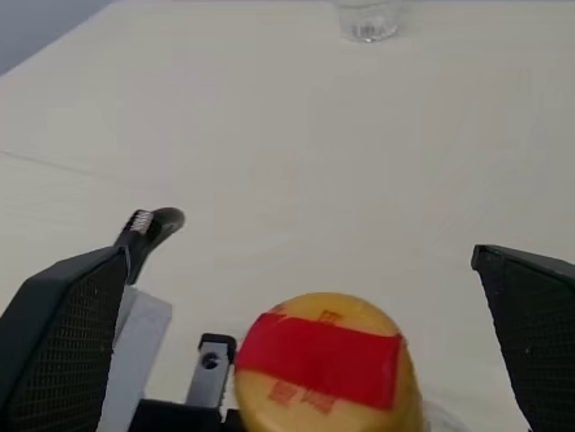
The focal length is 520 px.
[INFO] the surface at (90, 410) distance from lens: 7.9 cm
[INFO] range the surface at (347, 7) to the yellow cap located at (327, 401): 57.7 cm
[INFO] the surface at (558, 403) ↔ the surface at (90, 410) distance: 7.1 cm
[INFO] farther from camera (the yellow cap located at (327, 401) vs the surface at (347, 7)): the surface at (347, 7)
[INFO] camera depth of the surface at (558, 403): 8.1 cm
